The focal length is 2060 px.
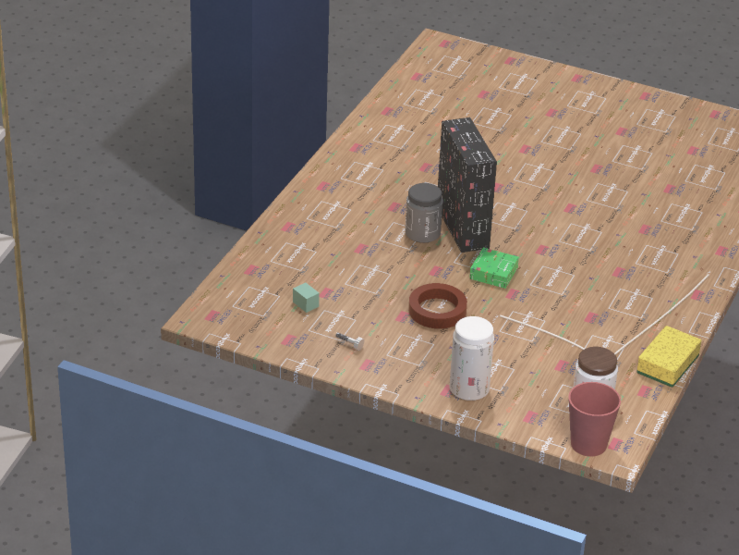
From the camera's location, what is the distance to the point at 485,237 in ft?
13.295

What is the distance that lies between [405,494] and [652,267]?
0.949 meters

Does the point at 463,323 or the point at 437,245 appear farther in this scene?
the point at 437,245

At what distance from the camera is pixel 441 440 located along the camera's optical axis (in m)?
4.794

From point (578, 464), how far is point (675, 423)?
133.8 cm

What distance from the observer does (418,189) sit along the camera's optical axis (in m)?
4.049

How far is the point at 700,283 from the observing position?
400.1cm

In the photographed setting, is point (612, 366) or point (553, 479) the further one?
point (553, 479)

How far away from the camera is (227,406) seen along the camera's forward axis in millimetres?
4866

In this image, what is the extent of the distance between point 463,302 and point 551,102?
788mm

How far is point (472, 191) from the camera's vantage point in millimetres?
3974

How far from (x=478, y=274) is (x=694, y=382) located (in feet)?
3.928

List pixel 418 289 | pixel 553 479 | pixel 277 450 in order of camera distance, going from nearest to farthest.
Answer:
pixel 277 450 → pixel 418 289 → pixel 553 479

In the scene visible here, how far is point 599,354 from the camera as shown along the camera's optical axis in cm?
366.8

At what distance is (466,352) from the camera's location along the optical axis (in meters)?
3.633

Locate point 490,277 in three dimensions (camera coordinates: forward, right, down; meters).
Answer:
(3.969, 0.234, -0.001)

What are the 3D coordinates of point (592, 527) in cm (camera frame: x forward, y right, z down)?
(458.0, 49.6, 55.5)
